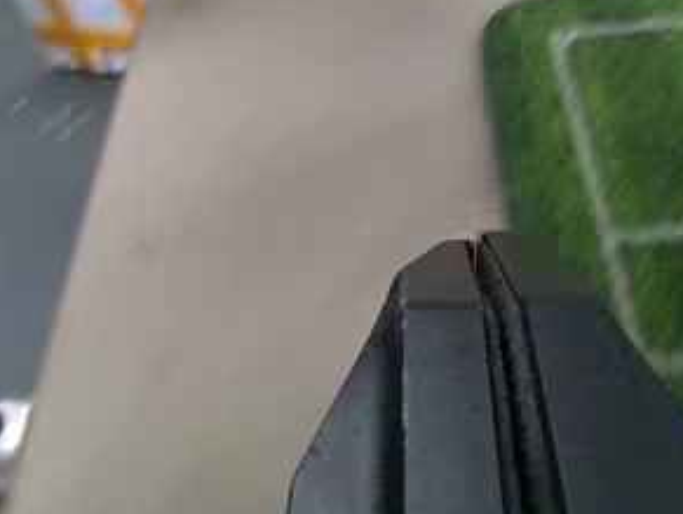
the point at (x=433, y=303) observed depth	7.6 centimeters
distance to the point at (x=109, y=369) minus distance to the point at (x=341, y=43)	-4.3 centimeters
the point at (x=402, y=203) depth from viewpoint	14.0 centimeters
